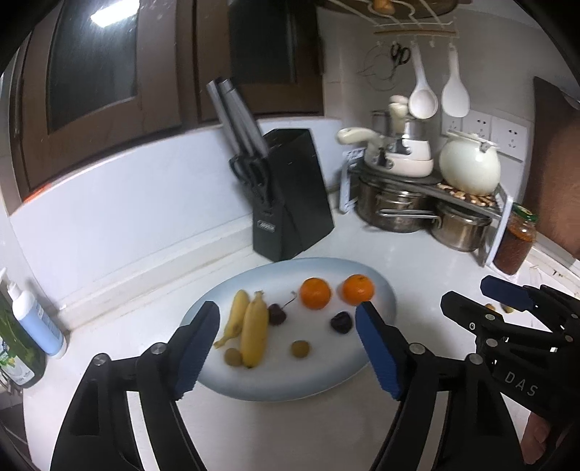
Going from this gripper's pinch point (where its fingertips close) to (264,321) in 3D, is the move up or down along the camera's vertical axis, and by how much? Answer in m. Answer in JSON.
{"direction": "down", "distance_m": 0.060}

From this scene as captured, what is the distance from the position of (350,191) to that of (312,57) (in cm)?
40.1

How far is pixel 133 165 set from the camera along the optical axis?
0.27m

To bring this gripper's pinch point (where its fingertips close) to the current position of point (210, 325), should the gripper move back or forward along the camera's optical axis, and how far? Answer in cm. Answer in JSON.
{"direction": "back", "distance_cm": 3.3}

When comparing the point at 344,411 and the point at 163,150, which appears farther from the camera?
the point at 163,150

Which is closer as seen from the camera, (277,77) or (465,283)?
(465,283)

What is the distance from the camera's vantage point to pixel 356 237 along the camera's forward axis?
48.4cm

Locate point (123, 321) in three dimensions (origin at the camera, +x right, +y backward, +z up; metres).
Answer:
(-0.285, -0.293, -0.132)

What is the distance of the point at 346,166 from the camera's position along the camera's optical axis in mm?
493

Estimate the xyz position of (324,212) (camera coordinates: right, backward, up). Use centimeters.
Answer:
(7.5, -44.6, 6.8)

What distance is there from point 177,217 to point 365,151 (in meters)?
0.45

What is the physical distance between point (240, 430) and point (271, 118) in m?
0.57

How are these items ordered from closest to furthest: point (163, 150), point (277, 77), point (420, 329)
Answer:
point (420, 329), point (163, 150), point (277, 77)

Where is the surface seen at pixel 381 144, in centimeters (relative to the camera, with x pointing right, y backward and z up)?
(19.6, -39.7, 20.9)

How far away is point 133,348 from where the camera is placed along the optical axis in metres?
0.25

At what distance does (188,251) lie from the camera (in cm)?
39.0

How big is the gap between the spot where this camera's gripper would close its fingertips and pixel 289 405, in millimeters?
153

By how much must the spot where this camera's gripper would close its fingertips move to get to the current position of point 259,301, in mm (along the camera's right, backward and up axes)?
(-37, -155, -39)

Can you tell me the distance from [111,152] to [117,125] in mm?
48

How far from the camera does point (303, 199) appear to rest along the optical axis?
384 millimetres

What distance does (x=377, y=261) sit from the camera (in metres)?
0.40

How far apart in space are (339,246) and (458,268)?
26.9 cm

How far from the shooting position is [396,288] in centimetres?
33.6

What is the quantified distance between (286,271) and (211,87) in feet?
1.03

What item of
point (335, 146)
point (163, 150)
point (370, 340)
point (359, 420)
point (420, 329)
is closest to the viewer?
point (370, 340)

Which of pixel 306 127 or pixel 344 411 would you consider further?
pixel 306 127

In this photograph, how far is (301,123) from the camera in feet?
1.48
